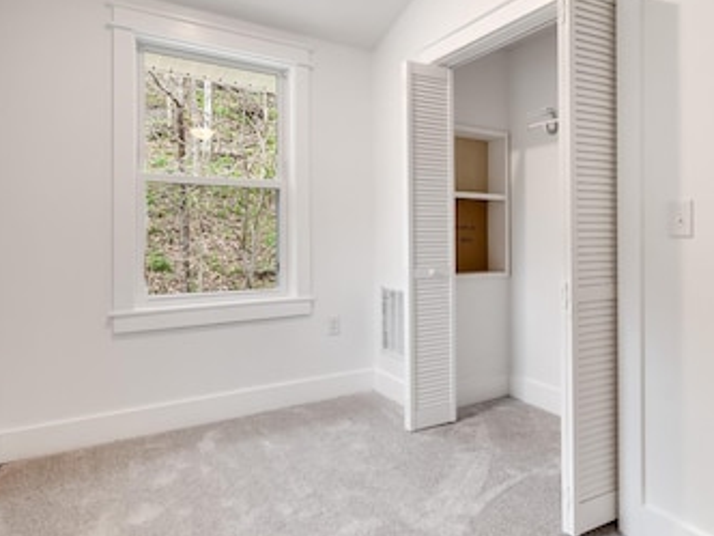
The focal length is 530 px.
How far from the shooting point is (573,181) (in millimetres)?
1846

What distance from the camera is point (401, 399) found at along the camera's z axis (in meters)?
3.53

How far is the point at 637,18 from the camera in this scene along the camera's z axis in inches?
69.6

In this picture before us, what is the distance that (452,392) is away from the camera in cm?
318

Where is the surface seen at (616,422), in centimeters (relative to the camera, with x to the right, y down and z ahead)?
(101, 60, 200)

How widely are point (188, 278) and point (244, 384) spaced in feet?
2.39

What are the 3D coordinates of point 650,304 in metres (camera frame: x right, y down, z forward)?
(1.07, 0.13, 1.82)

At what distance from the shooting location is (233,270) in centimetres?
352

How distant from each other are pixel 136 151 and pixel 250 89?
82cm

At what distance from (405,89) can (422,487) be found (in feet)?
6.74

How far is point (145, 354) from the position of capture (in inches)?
126

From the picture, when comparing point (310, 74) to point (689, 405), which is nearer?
point (689, 405)

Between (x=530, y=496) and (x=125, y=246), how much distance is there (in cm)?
241

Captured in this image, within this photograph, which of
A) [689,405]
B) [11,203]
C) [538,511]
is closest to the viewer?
[689,405]

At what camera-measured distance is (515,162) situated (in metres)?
3.53

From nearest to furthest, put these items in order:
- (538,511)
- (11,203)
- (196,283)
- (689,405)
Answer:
(689,405)
(538,511)
(11,203)
(196,283)

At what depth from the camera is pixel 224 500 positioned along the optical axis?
2.44 m

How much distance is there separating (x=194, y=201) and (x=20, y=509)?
1.70 metres

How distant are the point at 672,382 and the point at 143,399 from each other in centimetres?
269

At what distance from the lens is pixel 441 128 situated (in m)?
3.05

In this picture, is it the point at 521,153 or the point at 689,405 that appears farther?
the point at 521,153

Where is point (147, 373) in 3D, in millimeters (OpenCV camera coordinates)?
(-1132, 567, 3199)

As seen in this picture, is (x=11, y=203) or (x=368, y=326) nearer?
(x=11, y=203)
